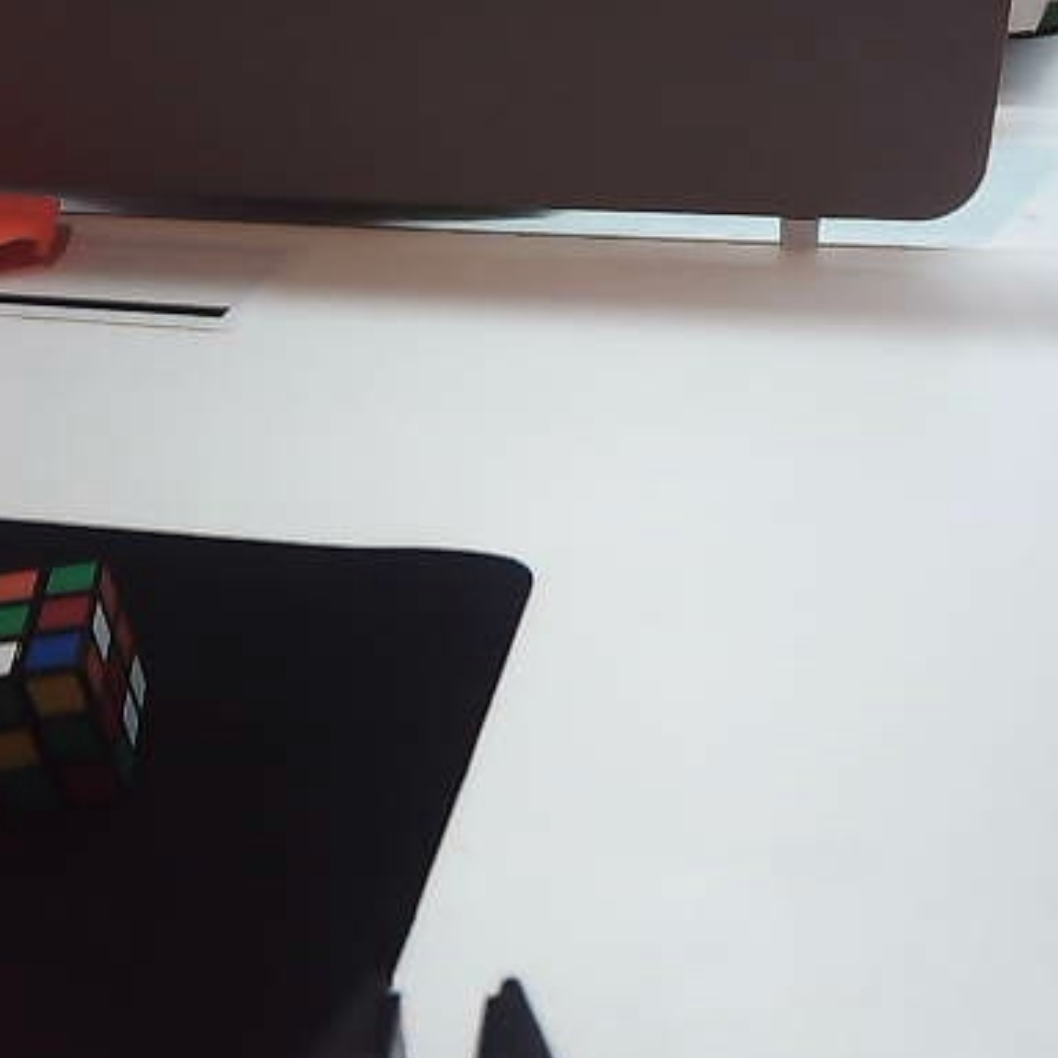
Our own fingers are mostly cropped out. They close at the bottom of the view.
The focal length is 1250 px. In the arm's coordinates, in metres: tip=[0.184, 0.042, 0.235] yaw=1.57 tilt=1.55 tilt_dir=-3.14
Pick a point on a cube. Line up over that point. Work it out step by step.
Cube: at (20, 676)
Going straight down, the gripper lands: below the picture
Offset right in the picture ≈ -0.168 m
Offset up in the picture ≈ 0.235 m
Picture right, in the arm's axes = (cos(yaw), sin(yaw)) = (cos(1.57), sin(1.57)) = (0.001, 1.000)
Picture up, in the arm's axes = (-sin(yaw), cos(yaw)) = (-1.000, 0.001)
Move = offset right · picture right + offset up · picture up = -0.168 · (0.001, 1.000) + 0.235 · (-1.000, 0.001) = (-0.235, -0.168) m
Target = tip + move = (0.184, 0.042) + (-0.235, -0.168) = (-0.051, -0.126) m
Distance to move = √((-0.235)² + (-0.168)²) = 0.289 m
Lined up to begin with (within 0.02 m)? 0.289 ≥ 0.02, so no
